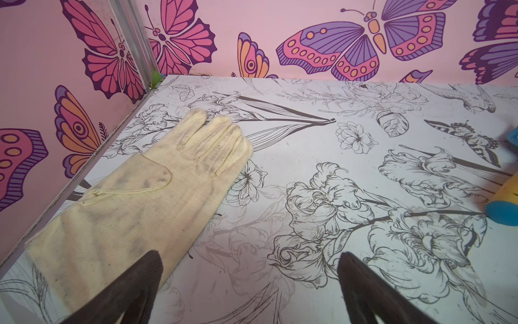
L/R of the cream glove at (134,196) w.r.t. gripper: left
the cream glove at (134,196) along-axis distance ahead of gripper (centimeters): 10.0
